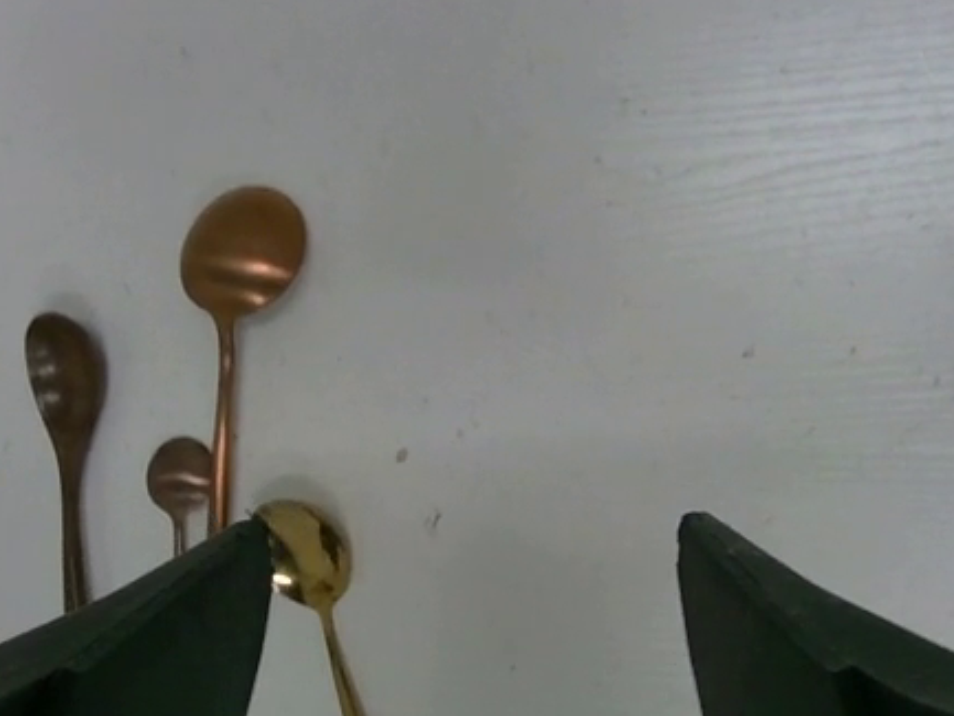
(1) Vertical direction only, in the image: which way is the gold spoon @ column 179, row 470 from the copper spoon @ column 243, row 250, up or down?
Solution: Down.
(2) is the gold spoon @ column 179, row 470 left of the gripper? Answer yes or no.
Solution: Yes.
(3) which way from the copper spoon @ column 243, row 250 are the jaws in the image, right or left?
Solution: Right.
